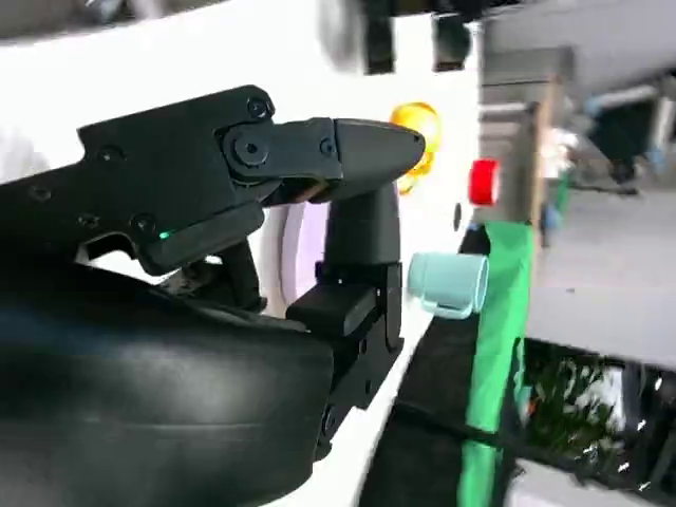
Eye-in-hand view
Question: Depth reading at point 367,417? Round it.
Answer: 0.5 m

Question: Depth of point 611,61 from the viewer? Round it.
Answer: 2.3 m

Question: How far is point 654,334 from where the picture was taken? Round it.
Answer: 2.3 m

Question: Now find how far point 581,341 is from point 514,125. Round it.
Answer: 1.4 m

